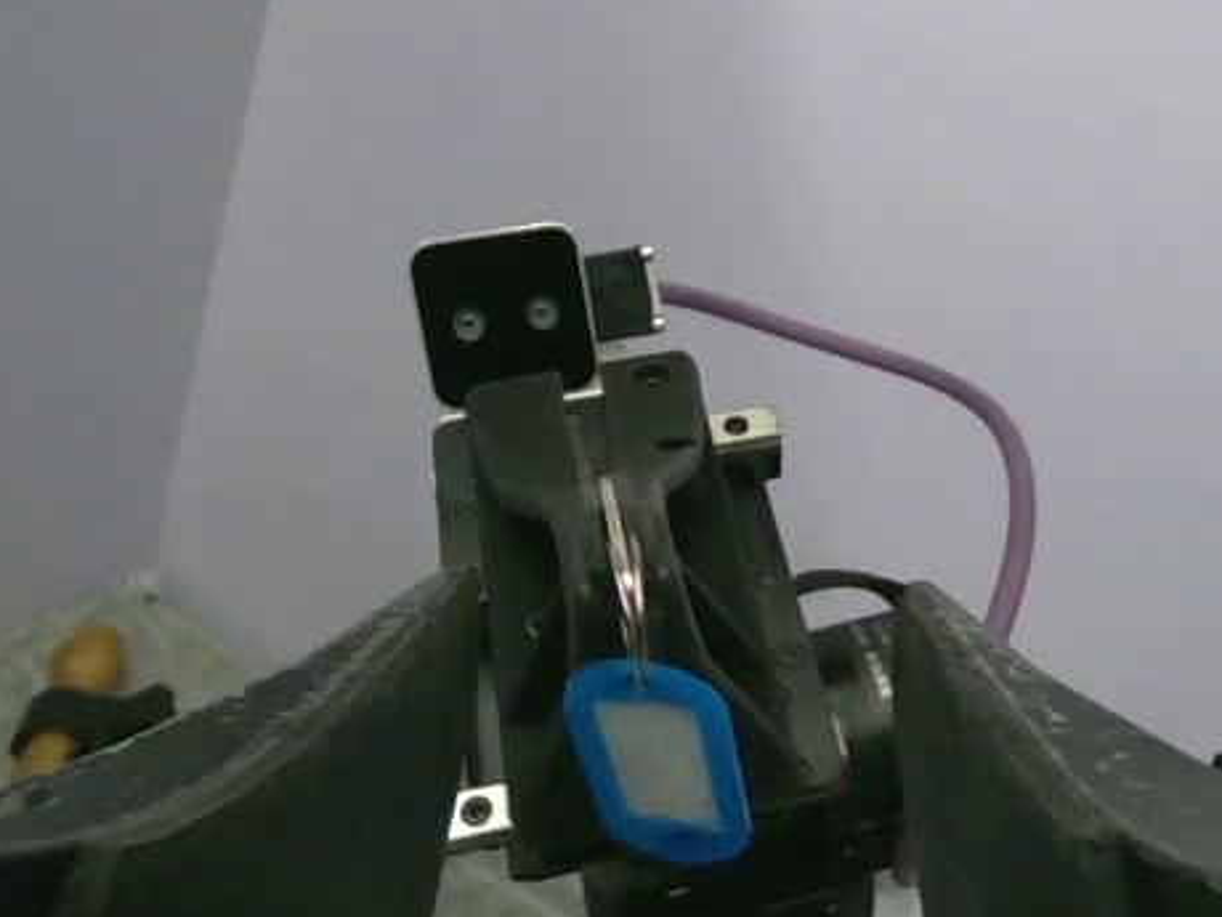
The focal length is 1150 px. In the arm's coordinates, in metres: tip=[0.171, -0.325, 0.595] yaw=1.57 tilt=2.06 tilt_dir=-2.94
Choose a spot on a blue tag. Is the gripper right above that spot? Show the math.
Blue tag: pixel (652, 721)
Going straight down, the gripper lands at: (683, 598)
Gap right in the picture: about 0.000 m
Gap up in the picture: about -0.015 m
Picture right, in the arm's axes = (cos(yaw), sin(yaw)) = (cos(1.57), sin(1.57)) = (0.001, 1.000)
Picture up, in the arm's axes = (-sin(yaw), cos(yaw)) = (-1.000, 0.001)
Move = gap right * picture right + gap up * picture up = 0.000 * (0.001, 1.000) + (-0.015) * (-1.000, 0.001) = (0.015, 0.000) m
Target = tip + move = (0.171, -0.325) + (0.015, 0.000) = (0.186, -0.325) m
Distance to move = sqrt(0.015^2 + 0.000^2) = 0.015 m
Lined up (within 0.02 m)? 0.015 < 0.02, so yes
